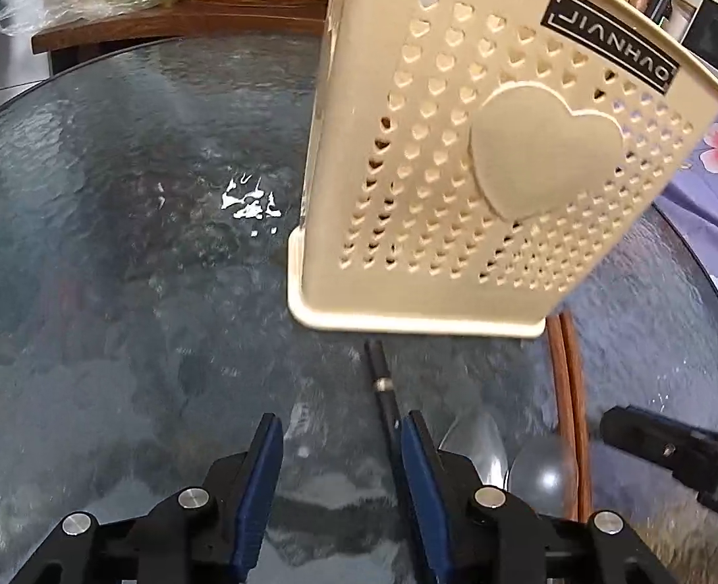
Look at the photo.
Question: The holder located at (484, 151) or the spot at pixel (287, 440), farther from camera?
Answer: the spot at pixel (287, 440)

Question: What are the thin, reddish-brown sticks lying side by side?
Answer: They look like a pair of wooden chopsticks.

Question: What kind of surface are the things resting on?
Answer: A dark, textured glass tabletop

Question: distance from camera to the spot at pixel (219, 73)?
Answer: 33.9 cm

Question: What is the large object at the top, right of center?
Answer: It is a cream-colored plastic holder, like a utensil caddy, with small holes and a raised heart on it.

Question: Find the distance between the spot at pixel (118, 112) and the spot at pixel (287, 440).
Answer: 29.3 cm

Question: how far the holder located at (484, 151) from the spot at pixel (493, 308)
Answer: 8.9 cm

